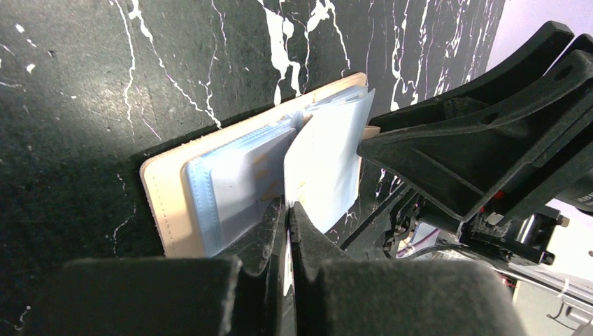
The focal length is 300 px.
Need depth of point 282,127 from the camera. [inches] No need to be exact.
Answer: 6 inches.
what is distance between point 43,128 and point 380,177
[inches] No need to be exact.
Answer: 11 inches.
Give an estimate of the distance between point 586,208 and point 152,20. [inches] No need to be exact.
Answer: 9 inches.
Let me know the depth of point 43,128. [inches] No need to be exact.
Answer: 3 inches.
